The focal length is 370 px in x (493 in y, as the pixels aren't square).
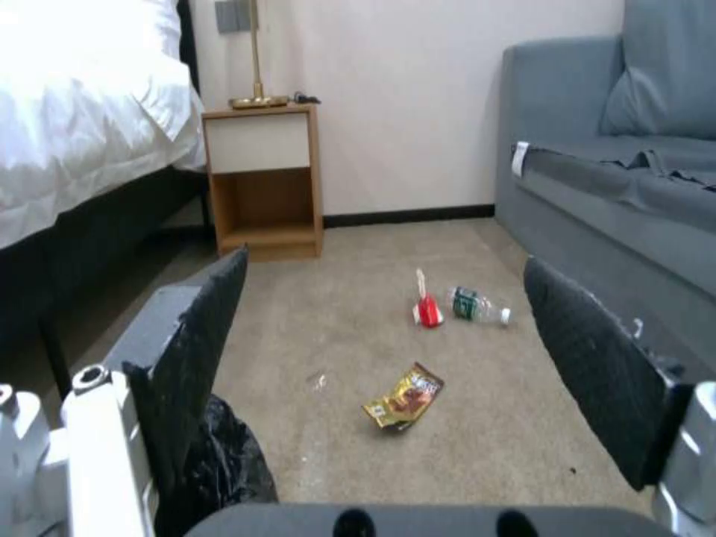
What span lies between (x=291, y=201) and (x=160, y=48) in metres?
0.661

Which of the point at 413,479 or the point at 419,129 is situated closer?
the point at 413,479

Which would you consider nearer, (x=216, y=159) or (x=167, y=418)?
(x=167, y=418)

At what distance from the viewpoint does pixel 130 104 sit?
3.124 ft

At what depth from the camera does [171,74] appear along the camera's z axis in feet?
3.437

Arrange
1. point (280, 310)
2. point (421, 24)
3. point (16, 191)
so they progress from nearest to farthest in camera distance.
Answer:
point (16, 191) → point (280, 310) → point (421, 24)

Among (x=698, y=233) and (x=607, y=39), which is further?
(x=607, y=39)

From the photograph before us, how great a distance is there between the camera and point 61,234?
0.739 m

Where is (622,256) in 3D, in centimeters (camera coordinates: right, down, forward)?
(63.3, -2.2, 87.3)

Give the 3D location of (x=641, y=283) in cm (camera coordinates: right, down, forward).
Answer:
(63.7, 2.6, 81.7)

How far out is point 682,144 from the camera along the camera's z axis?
42.49 inches

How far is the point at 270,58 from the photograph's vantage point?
158.7cm

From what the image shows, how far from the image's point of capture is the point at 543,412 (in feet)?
2.442

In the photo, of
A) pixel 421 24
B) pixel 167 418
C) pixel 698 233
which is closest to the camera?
pixel 167 418

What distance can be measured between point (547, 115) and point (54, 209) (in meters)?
1.639

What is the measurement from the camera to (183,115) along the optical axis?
1068 mm

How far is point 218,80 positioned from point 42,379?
42.92 inches

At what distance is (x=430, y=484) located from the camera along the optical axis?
2.048 ft

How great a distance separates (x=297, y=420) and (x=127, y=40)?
119.1 cm

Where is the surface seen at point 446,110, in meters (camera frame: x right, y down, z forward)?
(0.398, -0.536, 1.657)

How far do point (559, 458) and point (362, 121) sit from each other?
1302 mm

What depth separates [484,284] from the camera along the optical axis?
1.218 meters

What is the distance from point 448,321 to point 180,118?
894mm
